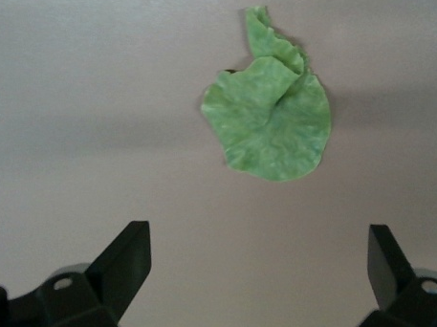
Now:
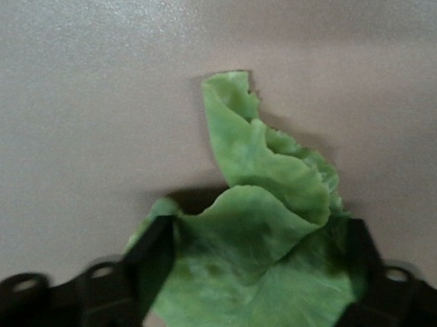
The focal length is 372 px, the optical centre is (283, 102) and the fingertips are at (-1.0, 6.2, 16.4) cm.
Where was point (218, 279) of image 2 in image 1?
[250, 112]
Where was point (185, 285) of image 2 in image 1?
[234, 114]
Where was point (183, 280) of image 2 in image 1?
[232, 111]
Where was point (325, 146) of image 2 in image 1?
[301, 43]
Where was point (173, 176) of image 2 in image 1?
[227, 60]
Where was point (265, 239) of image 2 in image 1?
[274, 83]
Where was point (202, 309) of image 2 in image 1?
[241, 128]
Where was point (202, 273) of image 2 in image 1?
[243, 105]
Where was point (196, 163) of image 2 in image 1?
[239, 54]
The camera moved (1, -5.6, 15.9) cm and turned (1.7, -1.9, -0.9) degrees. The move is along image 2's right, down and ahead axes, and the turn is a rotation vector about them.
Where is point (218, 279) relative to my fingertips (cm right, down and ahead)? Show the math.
Same point in image 1: (250, 112)
Lens distortion: small
Without the rotation = (250, 112) rotated by (-1.7, 1.9, 0.9) degrees = (262, 123)
Shift in y = 123 - 279 = -156 px
Pixels from centre = 123 - 102 = 21 px
Depth = (focal length * move down - pixels from centre * move ahead) / shift = (372 * (-5.6) - 21 * 15.9) / (-156) = (-2083.2 - 333.9) / (-156) = -2417.1 / (-156) = 15.5 cm
Right of the camera = (x - centre x) * depth / focal length = (218 - 283) * 15.5 / 372 = -2.7 cm
Down from the camera = (y - centre y) * depth / focal length = (279 - 102) * 15.5 / 372 = 7.4 cm
From the fingertips = (right, down, depth) - fingertips = (-2.7, 7.4, 15.5) - (-1.0, 6.2, 16.4) = (-1.7, 1.2, -0.9) cm
Would closing now pinch that exact spot? maybe
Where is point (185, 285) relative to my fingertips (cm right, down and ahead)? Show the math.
Same point in image 1: (234, 114)
Lens distortion: small
Without the rotation = (234, 114) rotated by (-1.7, 1.9, 0.9) degrees = (246, 124)
Shift in y = 124 - 285 = -161 px
Pixels from centre = 124 - 102 = 22 px
Depth = (focal length * move down - pixels from centre * move ahead) / shift = (372 * (-5.6) - 22 * 15.9) / (-161) = (-2083.2 - 349.8) / (-161) = -2433 / (-161) = 15.1 cm
Right of the camera = (x - centre x) * depth / focal length = (185 - 283) * 15.1 / 372 = -4.0 cm
Down from the camera = (y - centre y) * depth / focal length = (285 - 102) * 15.1 / 372 = 7.4 cm
From the fingertips = (right, down, depth) - fingertips = (-4.0, 7.4, 15.1) - (-1.0, 6.2, 16.4) = (-3.0, 1.2, -1.3) cm
Would closing now pinch that exact spot? maybe
